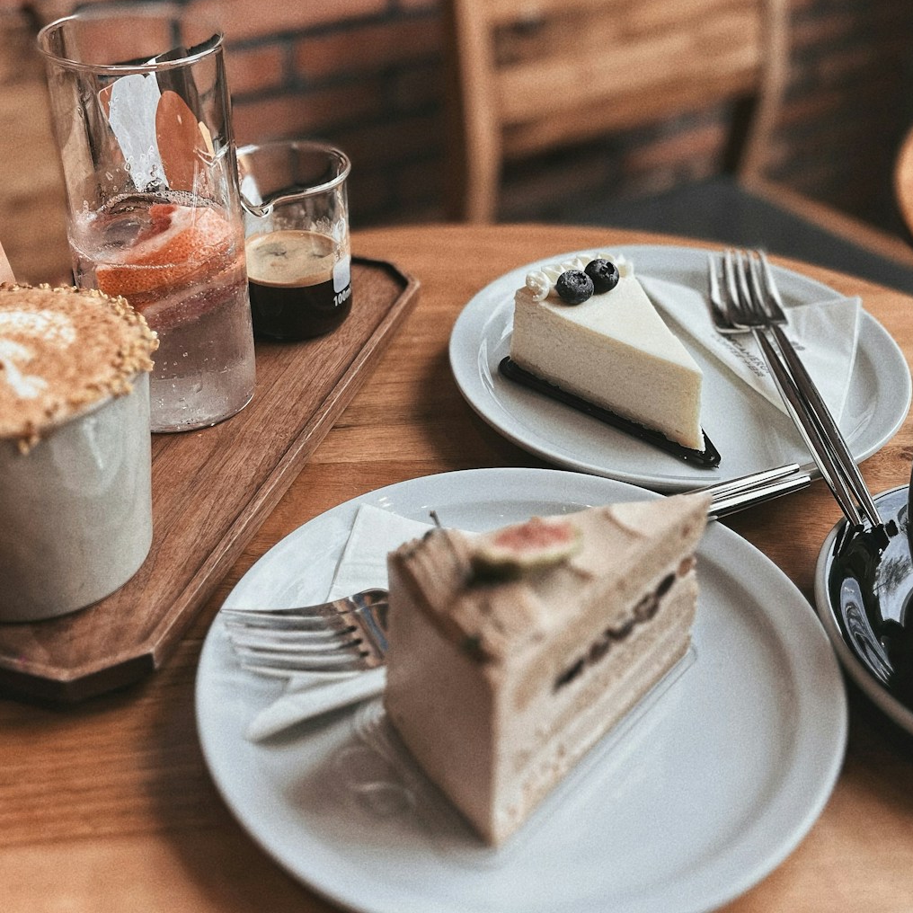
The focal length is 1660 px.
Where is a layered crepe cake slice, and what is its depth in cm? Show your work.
Position in the image: (534, 645)
Endpoints: (417, 758), (699, 493)
Span in pixels = √((699 − 417)² + (758 − 493)²) = 387 px
True span ≈ 10.4 cm
Depth = focal length × true span ÷ span in pixels = 1660 × 10.4 ÷ 387 = 44.6 cm
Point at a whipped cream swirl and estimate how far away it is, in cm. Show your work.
Position in the image: (577, 261)
Endpoints: (524, 284), (626, 257)
Span in pixels = √((626 − 524)² + (284 − 257)²) = 106 px
True span ≈ 4.1 cm
Depth = focal length × true span ÷ span in pixels = 1660 × 4.1 ÷ 106 = 64.2 cm
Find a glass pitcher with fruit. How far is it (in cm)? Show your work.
Position in the image: (157, 195)
Endpoints: (112, 11), (209, 424)
Span in pixels = √((209 − 112)² + (424 − 11)²) = 424 px
True span ≈ 14.1 cm
Depth = focal length × true span ÷ span in pixels = 1660 × 14.1 ÷ 424 = 55.2 cm
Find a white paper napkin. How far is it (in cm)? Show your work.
Position in the image: (344, 582)
Endpoints: (262, 740), (392, 513)
Span in pixels = √((392 − 262)² + (740 − 513)²) = 262 px
True span ≈ 7.8 cm
Depth = focal length × true span ÷ span in pixels = 1660 × 7.8 ÷ 262 = 49.4 cm
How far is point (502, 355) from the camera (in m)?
0.638
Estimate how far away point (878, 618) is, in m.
0.499
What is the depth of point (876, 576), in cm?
51.3
